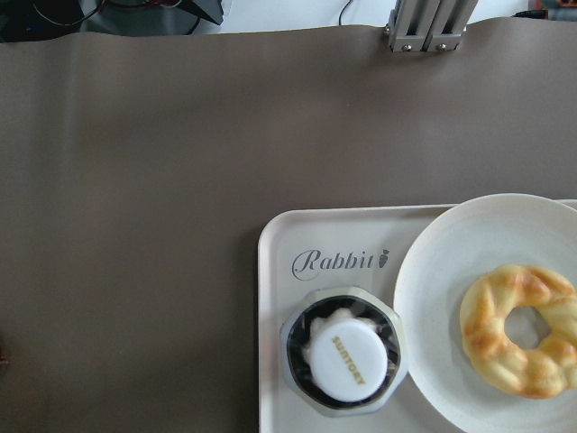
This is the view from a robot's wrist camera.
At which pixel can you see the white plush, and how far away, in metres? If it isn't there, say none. none
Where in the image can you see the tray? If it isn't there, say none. column 275, row 271
